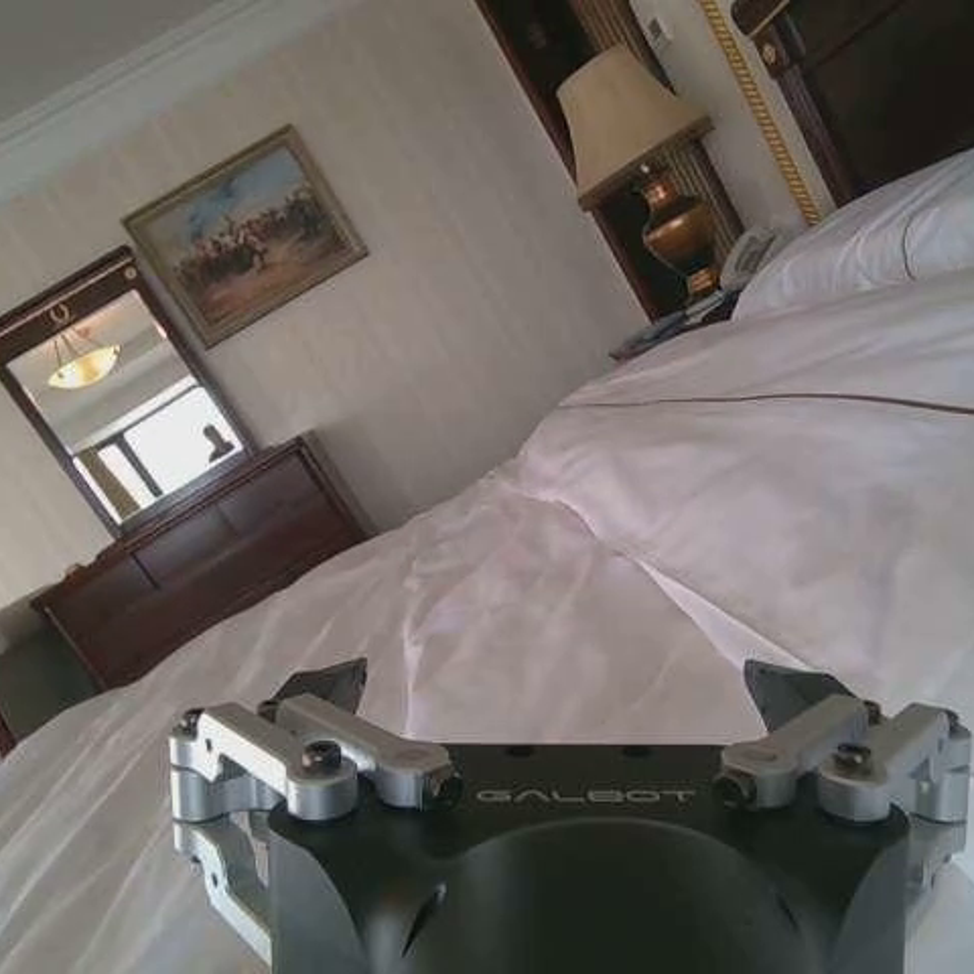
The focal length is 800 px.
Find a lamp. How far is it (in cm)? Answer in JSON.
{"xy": [80, 370], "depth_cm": 318.5}
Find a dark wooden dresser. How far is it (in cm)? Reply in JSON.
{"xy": [234, 542], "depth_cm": 294.7}
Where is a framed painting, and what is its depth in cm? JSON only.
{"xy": [256, 232], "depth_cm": 326.1}
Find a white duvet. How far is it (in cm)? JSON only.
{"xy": [972, 563], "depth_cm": 32.9}
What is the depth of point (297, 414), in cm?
338.4
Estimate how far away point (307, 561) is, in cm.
300.1
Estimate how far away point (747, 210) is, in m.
2.324
